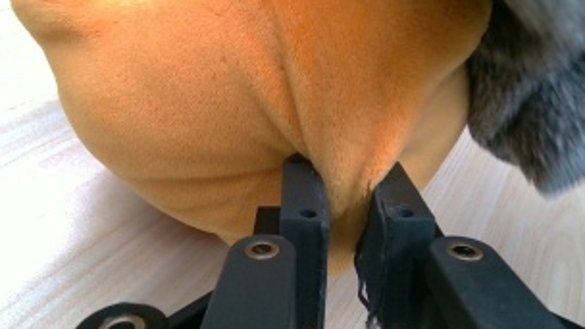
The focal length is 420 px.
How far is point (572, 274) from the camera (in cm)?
23.4
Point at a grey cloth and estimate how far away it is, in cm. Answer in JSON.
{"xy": [572, 83], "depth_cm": 10.7}
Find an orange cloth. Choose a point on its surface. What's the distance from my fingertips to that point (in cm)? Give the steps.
Where the fingertips would meet: at (337, 193), depth ≈ 11.4 cm
Orange cloth: at (247, 49), depth ≈ 10.0 cm
Forward = object depth − fingertip depth = 10.0 − 11.4 = -1.4 cm
Right of the fingertips ≈ -2.3 cm
Down from the fingertips ≈ -3.5 cm
Straight-line distance = √(forward² + right² + down²) = √((-1.4)² + (-2.3)² + (-3.5)²) = 4.4 cm
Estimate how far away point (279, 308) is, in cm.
5.8
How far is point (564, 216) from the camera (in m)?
0.27
